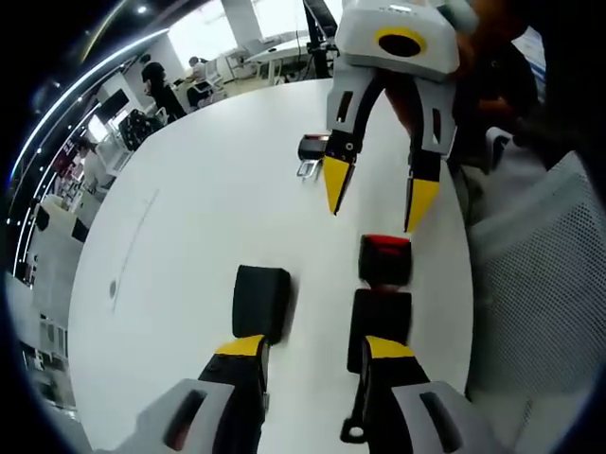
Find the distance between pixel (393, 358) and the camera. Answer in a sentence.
The depth of pixel (393, 358) is 7.4 centimeters.
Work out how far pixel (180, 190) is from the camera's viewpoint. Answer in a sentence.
Pixel (180, 190) is at a depth of 31.8 centimeters.
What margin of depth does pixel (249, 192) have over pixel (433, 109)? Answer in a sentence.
Seen from the camera, pixel (249, 192) lies further off than pixel (433, 109) by about 17.0 centimeters.
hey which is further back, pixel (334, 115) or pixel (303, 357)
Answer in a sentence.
Of pixel (334, 115) and pixel (303, 357), the camera is farther from pixel (303, 357).
